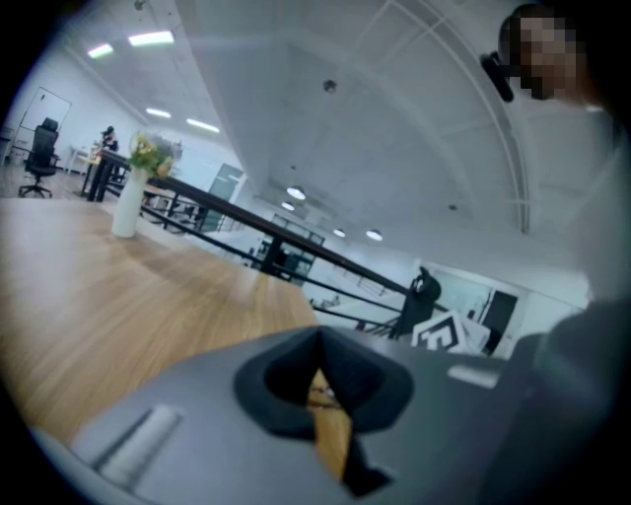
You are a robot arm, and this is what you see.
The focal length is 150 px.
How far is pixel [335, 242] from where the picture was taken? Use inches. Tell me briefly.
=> The camera is separated from pixel [335, 242] by 309 inches.
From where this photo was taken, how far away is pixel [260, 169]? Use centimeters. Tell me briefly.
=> Relative to the camera, pixel [260, 169] sits at a depth of 414 centimeters.
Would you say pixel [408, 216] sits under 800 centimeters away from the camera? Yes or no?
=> yes
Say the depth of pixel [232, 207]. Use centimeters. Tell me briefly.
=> The z-distance from the camera to pixel [232, 207] is 72 centimeters.
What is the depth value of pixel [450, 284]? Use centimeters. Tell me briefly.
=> From the viewpoint of this photo, pixel [450, 284] is 419 centimeters away.
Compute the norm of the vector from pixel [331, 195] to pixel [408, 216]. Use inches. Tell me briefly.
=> A straight line from pixel [331, 195] to pixel [408, 216] would be 108 inches long.
